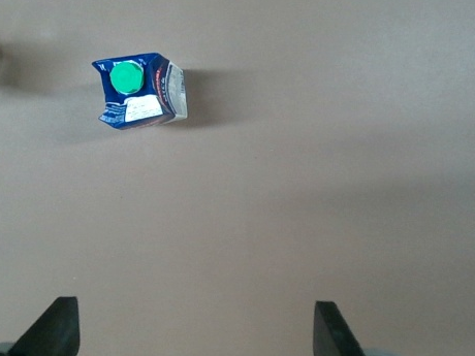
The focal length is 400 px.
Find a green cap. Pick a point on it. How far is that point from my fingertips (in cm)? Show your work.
Where the fingertips would meet: pixel (197, 322), depth ~ 16.4 cm
Green cap: pixel (126, 74), depth ~ 40.1 cm
Forward = object depth - fingertip depth = 40.1 - 16.4 = 23.7 cm
Right of the fingertips ~ -8.6 cm
Down from the fingertips ~ -15.9 cm
Straight-line distance = sqrt(forward**2 + right**2 + down**2) = sqrt(23.7**2 + (-8.6)**2 + (-15.9)**2) = 29.8 cm
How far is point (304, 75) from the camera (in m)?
0.592
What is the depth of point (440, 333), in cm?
64.8
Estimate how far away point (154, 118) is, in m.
0.413
